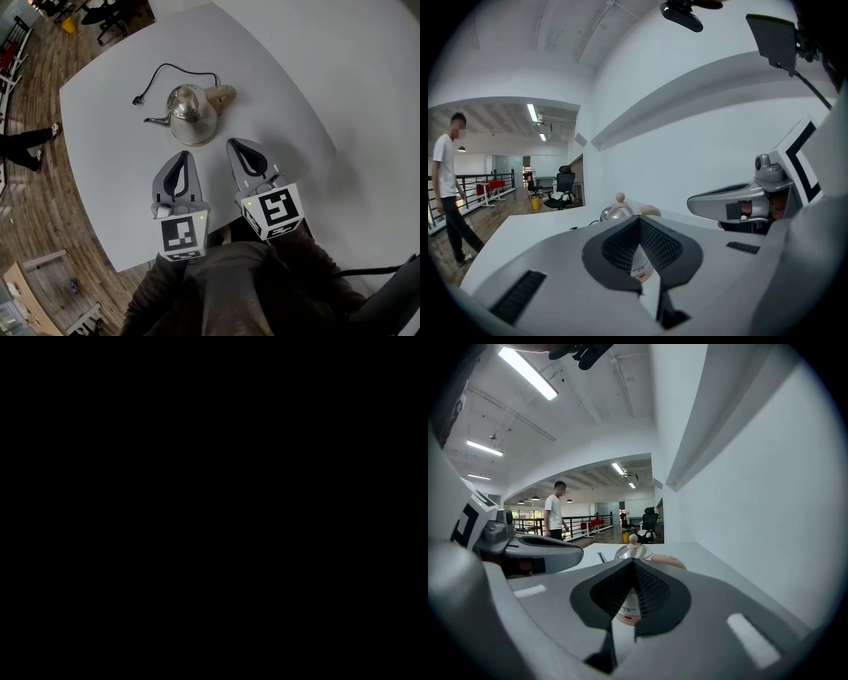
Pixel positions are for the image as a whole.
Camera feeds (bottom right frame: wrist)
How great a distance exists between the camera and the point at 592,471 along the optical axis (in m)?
4.432

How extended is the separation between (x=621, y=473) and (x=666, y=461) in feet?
10.083

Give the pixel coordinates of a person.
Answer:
(555, 514)

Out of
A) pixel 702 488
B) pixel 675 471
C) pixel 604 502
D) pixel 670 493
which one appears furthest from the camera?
pixel 604 502

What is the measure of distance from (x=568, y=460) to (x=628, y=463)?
2348 mm

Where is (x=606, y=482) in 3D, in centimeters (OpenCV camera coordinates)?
(-158.5, -149.3, 495.8)

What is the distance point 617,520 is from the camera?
506.5cm

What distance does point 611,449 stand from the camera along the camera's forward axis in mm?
1739

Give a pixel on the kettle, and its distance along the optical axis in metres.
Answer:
[633,550], 0.240 metres

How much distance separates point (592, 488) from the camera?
16.679 feet

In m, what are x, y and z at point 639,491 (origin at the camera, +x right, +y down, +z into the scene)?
(0.090, -0.977, 4.937)

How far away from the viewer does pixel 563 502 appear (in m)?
5.141

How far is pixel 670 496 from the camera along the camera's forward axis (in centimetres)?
147.2

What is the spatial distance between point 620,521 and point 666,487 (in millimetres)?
3882

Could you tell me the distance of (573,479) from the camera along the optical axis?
465.9 cm

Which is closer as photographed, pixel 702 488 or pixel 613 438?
pixel 702 488

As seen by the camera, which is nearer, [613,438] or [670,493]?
[670,493]

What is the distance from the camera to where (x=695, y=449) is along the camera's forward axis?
0.580m

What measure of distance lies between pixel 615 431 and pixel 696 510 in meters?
2.153
